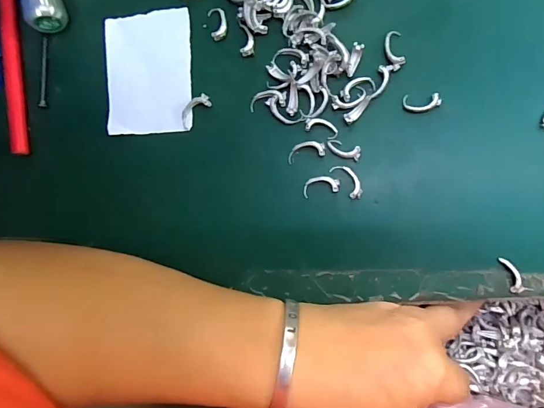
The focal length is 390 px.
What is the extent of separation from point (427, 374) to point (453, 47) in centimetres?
18.0

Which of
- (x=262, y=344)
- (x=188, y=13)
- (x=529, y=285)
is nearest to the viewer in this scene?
(x=262, y=344)

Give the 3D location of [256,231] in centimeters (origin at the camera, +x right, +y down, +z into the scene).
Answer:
(-0.9, 1.7, 24.2)

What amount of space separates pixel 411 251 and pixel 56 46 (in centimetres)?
25.6

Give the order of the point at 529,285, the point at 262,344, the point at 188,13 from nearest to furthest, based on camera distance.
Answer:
the point at 262,344
the point at 529,285
the point at 188,13

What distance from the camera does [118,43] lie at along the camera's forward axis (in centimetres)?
25.5

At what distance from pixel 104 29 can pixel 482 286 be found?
0.904 ft

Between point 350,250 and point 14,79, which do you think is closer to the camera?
point 350,250

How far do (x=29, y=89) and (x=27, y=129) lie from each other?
0.025 m

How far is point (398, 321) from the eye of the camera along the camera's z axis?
0.668 feet

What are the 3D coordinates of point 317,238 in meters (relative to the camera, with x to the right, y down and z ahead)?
(0.027, 0.020, 0.233)

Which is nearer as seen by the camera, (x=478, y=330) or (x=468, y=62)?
(x=468, y=62)

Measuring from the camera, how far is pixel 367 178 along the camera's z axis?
0.229 m

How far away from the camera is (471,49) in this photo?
0.216 meters

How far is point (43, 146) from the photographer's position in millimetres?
264

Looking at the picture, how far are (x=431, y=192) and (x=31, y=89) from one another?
0.258 meters

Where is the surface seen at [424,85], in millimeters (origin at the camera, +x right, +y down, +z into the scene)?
(90, -69, 222)

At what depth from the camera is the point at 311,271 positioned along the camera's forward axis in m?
0.234

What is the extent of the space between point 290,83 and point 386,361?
0.161m

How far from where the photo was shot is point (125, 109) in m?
0.253

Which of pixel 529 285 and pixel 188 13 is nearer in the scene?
pixel 529 285

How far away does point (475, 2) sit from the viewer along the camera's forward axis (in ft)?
0.711

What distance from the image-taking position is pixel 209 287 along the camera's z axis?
0.688 feet
